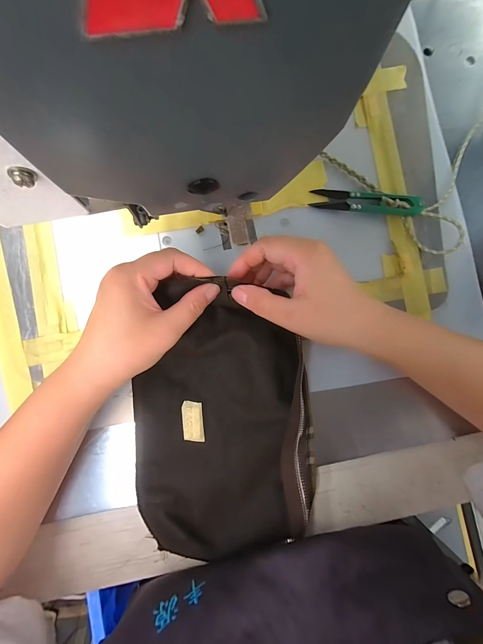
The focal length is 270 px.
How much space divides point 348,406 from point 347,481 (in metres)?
0.179

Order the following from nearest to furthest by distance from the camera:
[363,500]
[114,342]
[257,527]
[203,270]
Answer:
[114,342], [203,270], [257,527], [363,500]

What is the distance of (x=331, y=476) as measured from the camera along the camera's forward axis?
259mm

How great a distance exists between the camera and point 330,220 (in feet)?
0.863

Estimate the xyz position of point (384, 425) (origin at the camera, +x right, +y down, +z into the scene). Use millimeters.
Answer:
(204, 148, 379)

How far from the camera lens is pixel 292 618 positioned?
182mm

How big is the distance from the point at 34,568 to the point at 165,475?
14.4cm

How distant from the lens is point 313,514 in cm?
25.6

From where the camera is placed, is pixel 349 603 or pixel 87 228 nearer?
pixel 349 603

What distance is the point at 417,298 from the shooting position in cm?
25.9

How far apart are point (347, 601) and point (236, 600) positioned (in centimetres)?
7.7

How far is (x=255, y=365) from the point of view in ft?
0.751

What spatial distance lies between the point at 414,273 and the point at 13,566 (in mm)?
430

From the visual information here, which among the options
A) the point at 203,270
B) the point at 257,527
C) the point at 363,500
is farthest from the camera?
the point at 363,500

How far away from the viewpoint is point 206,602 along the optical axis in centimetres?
18.8

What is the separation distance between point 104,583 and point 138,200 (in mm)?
322

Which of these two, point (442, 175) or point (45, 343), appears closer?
point (45, 343)

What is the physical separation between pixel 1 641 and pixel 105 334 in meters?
0.229

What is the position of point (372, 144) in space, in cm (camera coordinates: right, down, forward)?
(13.4, -18.2, 27.3)

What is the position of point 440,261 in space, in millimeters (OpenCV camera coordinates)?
(201, -61, 268)

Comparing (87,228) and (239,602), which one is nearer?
(239,602)

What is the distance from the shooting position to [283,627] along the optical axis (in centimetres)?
17.7

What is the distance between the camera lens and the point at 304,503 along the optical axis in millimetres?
238
